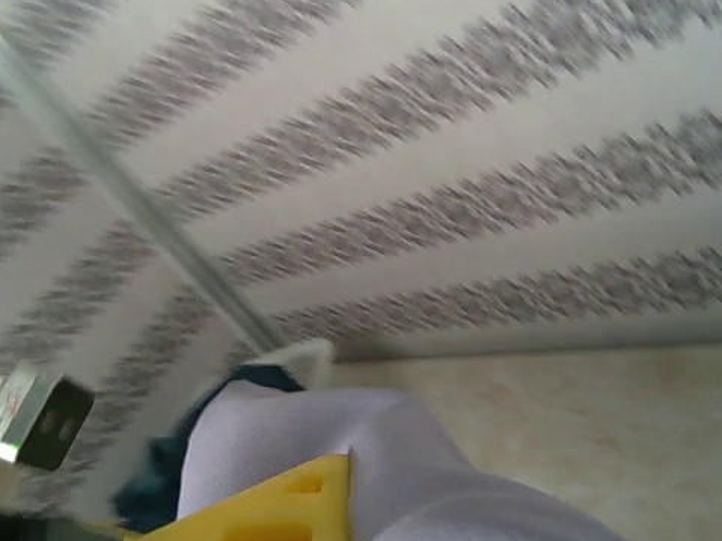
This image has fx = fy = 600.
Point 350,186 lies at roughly 0.668 m from the camera.
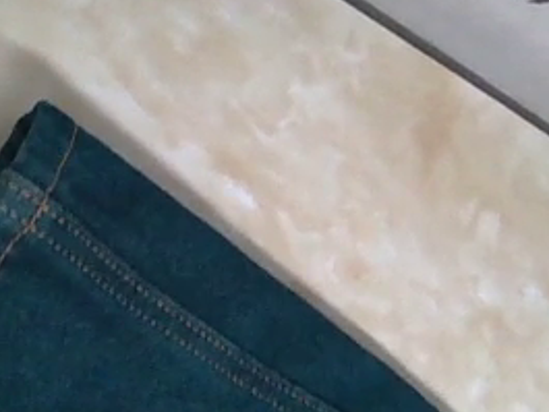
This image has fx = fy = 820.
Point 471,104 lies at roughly 0.344 m from the camera.
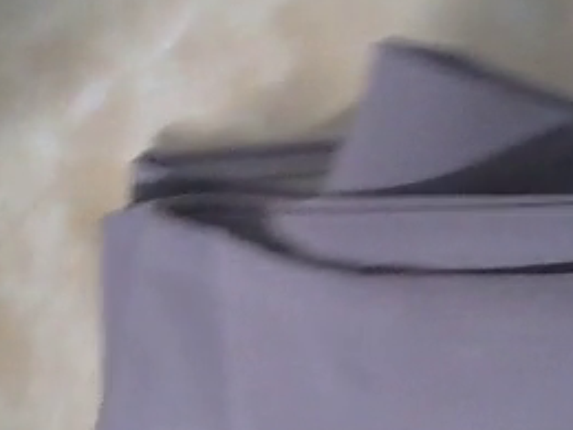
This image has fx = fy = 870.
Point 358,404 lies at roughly 0.209 m from the camera.
